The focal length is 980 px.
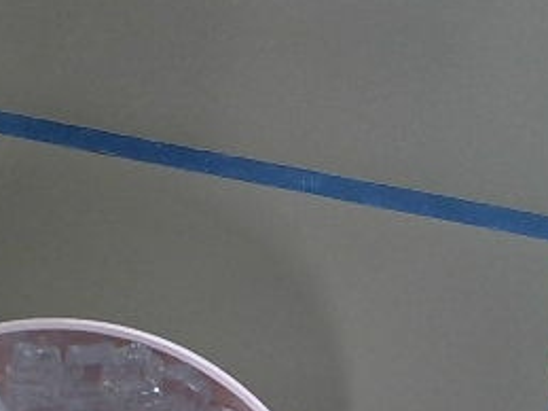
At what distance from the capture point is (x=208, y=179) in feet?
1.384

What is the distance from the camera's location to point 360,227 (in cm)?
42.3

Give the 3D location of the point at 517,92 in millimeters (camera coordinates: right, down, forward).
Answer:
(103, -48, 421)

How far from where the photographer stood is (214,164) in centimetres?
42.2

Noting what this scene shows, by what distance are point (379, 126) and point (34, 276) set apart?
16.3 cm

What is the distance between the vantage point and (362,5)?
418 millimetres

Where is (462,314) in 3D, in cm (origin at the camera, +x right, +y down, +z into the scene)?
(7.9, 4.5, 42.5)

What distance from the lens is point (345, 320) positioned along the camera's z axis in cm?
42.5

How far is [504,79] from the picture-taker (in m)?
0.420

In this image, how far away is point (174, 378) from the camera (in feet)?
1.253

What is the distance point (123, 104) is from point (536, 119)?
176 millimetres

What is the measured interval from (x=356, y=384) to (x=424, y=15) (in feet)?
0.523

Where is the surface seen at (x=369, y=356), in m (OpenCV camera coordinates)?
(0.040, 0.064, 0.426)

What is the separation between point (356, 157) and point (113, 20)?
0.397ft

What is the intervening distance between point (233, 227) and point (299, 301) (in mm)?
42

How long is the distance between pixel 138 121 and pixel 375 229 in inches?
4.40

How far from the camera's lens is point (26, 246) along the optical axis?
1.389 ft

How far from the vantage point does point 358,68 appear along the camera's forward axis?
420mm
